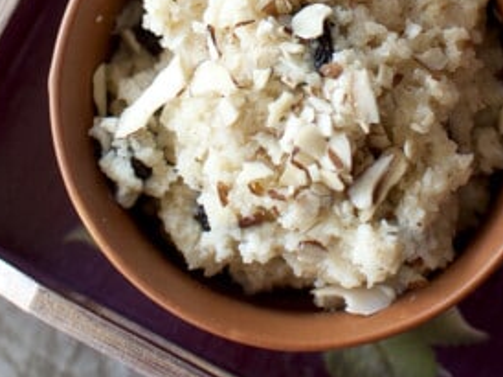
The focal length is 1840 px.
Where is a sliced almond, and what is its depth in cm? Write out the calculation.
Position in the image: (153, 98)
Edge pixels: (116, 137), (182, 65)
Size in the image = √((182 - 116)² + (137 - 65)²) = 98 px
Physical size ≈ 2.0 cm
Depth = focal length · physical size / size in the image = 1840 · 2.0 / 98 = 37.6 cm
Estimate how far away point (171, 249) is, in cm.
38.4
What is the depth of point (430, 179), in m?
0.359
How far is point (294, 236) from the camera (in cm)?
36.1
